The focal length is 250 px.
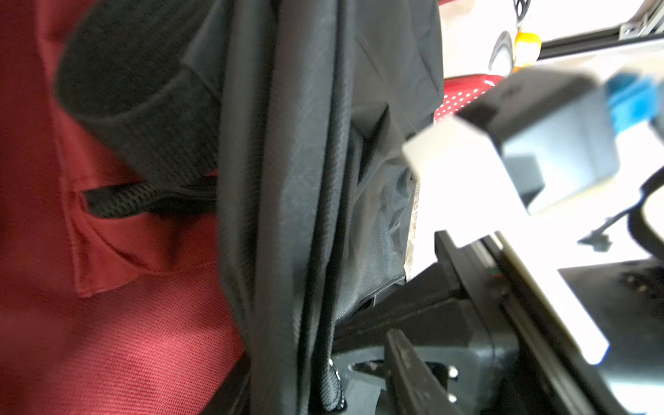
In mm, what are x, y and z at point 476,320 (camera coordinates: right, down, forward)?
(58, 43, 101)

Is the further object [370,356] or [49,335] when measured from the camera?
[370,356]

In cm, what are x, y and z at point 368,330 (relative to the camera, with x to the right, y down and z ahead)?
(1.8, 5.7, 12.3)

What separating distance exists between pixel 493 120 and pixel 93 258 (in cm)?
13.1

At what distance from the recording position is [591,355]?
0.272ft

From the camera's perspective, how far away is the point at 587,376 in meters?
0.081

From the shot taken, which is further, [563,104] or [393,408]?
[393,408]

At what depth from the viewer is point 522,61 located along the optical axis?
1.464 feet

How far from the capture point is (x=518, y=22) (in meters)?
0.430

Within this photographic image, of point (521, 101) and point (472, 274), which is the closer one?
point (521, 101)

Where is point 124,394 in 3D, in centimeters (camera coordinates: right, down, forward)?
(-8.0, 6.7, 9.4)

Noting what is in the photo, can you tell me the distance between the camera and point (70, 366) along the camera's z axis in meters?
0.082

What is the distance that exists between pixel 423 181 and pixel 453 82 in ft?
1.501

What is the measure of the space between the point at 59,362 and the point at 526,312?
17.1 cm

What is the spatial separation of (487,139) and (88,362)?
0.142 metres

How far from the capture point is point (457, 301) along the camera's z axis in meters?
0.109

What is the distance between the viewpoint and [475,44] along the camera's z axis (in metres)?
0.420

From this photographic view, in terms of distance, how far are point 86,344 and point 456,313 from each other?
0.141 metres

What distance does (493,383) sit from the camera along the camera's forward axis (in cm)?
10.1

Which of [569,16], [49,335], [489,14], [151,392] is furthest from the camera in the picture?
[569,16]

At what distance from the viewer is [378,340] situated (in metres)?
0.117

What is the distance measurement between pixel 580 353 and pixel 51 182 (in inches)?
7.12

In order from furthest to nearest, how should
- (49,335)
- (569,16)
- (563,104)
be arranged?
(569,16) > (49,335) > (563,104)
